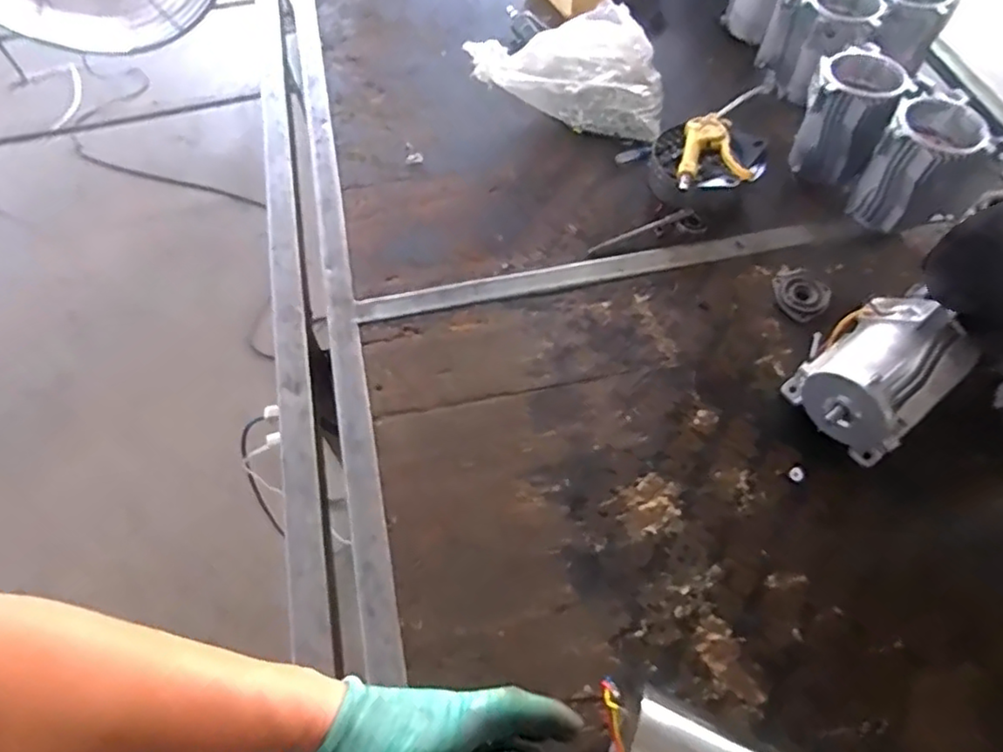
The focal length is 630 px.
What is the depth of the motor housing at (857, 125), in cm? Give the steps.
Edges: (879, 52), (802, 178)
Real span parallel to the image plane ≈ 19.7 cm
Apparent span = √((879 − 802)² + (178 − 52)²) = 148 px
Distance = focal length × real span ÷ apparent span = 630 × 19.7 ÷ 148 = 83.9 cm
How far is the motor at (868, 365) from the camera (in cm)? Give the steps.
Edges: (940, 305), (818, 430)
Real span parallel to the image plane ≈ 18.2 cm
Apparent span = √((940 − 818)² + (430 − 305)²) = 175 px
Distance = focal length × real span ÷ apparent span = 630 × 18.2 ÷ 175 = 65.5 cm
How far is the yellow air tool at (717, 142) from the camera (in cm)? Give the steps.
Edges: (676, 171), (753, 171)
Real span parallel to the image plane ≈ 10.2 cm
Apparent span = 753 − 676 = 77 px
Distance = focal length × real span ÷ apparent span = 630 × 10.2 ÷ 77 = 83.5 cm
